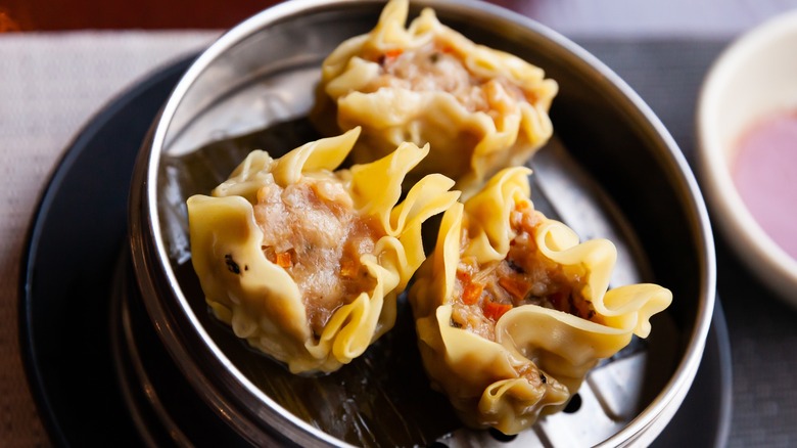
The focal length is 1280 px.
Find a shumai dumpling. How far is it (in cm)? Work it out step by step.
Location: (313, 248)
Opposite edges: (211, 307), (441, 176)
Apparent span = √((441 − 211)² + (307 − 176)²) = 265 px
Physical span ≈ 5.6 cm
Depth = focal length × physical span / apparent span = 1280 × 5.6 / 265 = 27.0 cm
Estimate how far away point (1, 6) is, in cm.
35.6
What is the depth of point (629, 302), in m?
0.273
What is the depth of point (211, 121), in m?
0.310
